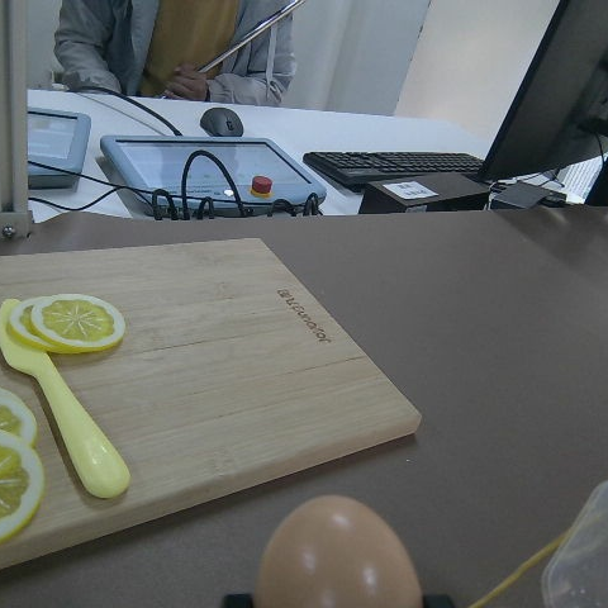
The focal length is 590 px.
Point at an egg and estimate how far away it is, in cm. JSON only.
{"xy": [333, 556], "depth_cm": 14.8}
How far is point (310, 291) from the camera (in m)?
0.522
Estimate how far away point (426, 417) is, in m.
0.419
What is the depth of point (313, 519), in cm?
15.8
